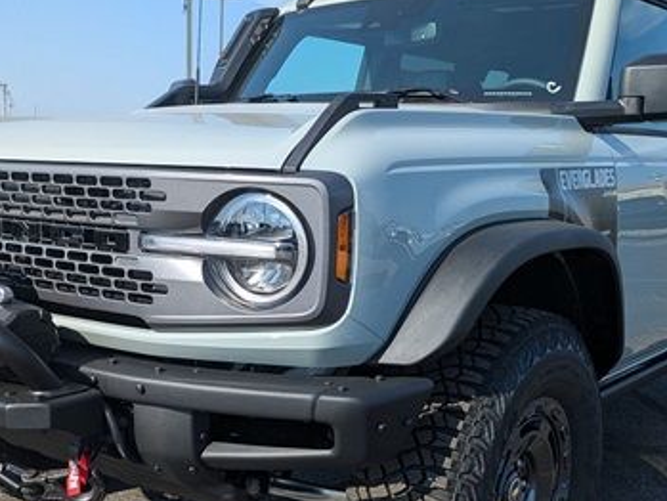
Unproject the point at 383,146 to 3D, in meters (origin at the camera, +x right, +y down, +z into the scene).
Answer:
(0.12, -0.24, 2.38)

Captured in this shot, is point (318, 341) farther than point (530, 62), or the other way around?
point (530, 62)

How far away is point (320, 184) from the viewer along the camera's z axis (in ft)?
7.14

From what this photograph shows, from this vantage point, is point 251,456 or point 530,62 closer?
point 251,456

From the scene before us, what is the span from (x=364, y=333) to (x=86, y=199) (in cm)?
77

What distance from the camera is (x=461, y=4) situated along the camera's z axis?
3.78 m

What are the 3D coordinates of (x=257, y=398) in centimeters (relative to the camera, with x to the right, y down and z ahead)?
(-16, 32, 214)

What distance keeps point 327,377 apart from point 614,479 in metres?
2.48

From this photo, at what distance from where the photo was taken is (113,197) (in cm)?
241

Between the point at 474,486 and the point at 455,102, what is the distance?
1.38 m

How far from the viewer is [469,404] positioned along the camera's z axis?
246 centimetres

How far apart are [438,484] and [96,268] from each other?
99 cm

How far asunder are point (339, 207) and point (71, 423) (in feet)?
2.57

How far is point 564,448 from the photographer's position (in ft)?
9.65

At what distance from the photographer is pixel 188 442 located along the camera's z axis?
2.23 m

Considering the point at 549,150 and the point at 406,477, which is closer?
the point at 406,477

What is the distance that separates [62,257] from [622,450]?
10.3 ft

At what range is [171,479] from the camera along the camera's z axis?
2.35 metres

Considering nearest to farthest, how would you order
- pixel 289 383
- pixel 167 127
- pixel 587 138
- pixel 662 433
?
pixel 289 383 → pixel 167 127 → pixel 587 138 → pixel 662 433

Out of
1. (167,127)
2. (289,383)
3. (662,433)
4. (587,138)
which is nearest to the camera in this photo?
(289,383)

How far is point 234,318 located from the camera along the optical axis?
2273 mm

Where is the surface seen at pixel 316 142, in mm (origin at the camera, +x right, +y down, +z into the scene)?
(-39, -242, 2281)

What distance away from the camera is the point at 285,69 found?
415 centimetres
